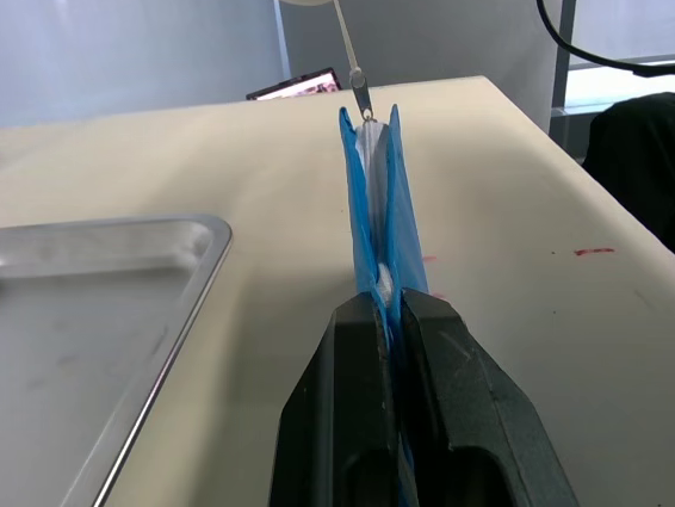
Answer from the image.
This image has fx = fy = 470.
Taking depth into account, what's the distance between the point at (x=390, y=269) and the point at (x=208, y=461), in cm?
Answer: 11.2 cm
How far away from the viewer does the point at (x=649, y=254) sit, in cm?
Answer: 23.7 cm
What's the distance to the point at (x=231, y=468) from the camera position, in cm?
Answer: 16.0 cm
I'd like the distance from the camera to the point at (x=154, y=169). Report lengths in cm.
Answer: 47.2 cm
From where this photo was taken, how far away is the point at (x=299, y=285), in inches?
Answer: 9.9 in
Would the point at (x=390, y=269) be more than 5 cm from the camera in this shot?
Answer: yes
